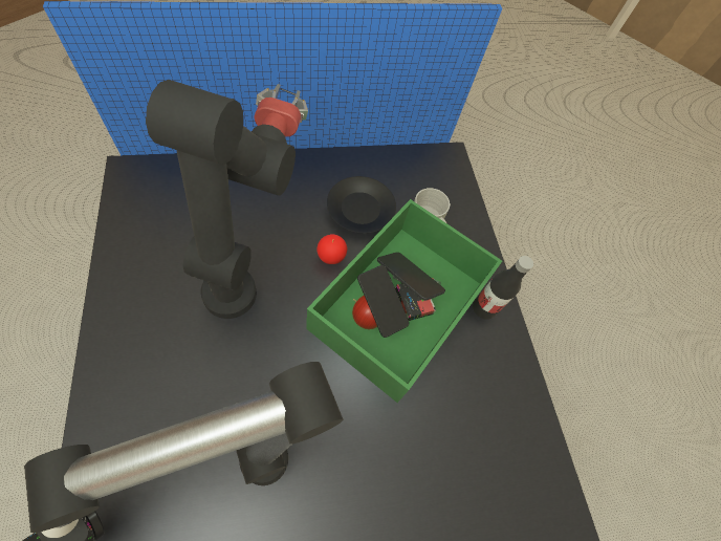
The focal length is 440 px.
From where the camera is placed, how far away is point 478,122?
8.382 ft

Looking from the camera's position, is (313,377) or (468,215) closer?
(313,377)

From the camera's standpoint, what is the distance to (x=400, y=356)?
3.305 ft

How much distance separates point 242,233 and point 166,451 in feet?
2.212

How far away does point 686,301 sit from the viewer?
6.993ft

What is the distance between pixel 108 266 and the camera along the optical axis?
1.032 m

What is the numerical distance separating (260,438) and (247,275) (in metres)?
0.546

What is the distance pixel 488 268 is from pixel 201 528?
806 millimetres

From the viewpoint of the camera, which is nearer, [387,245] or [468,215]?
[387,245]

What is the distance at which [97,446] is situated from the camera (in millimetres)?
855

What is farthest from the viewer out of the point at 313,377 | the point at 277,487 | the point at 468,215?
the point at 468,215

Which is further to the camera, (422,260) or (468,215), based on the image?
(468,215)

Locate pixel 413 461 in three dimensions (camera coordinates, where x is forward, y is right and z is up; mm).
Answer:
(909, 108, -391)

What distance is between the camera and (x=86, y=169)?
2105 mm

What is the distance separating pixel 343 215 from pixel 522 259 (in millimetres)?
478

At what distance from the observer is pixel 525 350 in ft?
3.454

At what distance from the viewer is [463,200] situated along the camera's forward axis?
1.245m

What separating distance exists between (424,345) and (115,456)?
2.203 feet

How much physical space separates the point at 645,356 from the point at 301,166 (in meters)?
1.724

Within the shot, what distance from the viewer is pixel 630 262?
2.202 meters

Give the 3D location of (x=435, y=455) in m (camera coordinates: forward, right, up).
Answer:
(0.920, 0.154, -0.382)

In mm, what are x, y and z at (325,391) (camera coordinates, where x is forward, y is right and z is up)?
(540, -43, -148)

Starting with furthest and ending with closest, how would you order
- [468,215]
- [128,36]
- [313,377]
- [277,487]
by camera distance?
[468,215]
[128,36]
[277,487]
[313,377]
